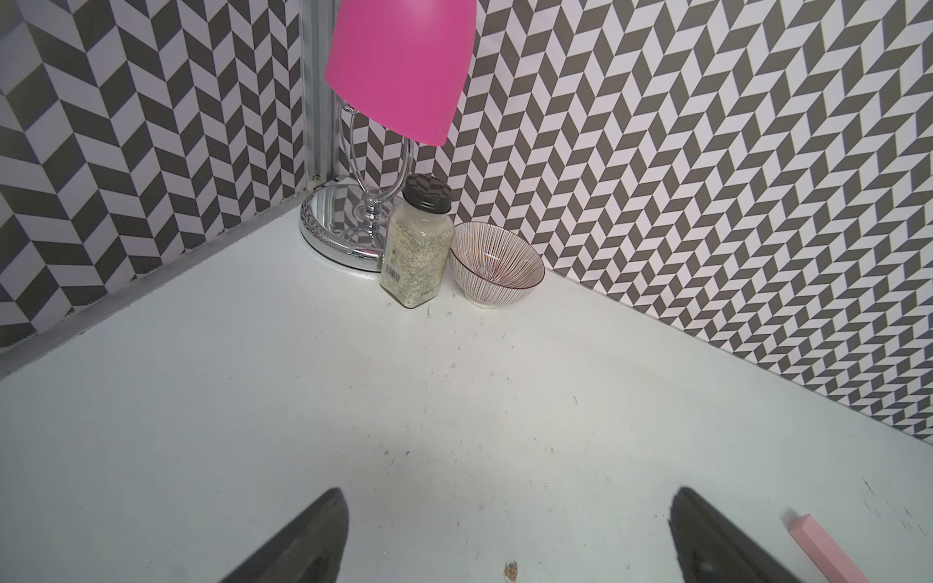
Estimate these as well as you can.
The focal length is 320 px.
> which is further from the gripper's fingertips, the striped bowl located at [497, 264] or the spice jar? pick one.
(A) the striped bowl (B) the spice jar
A
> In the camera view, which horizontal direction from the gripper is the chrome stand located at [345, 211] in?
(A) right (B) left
B
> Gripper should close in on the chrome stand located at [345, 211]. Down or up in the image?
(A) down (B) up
B
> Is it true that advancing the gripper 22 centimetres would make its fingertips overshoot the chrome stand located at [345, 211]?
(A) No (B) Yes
A
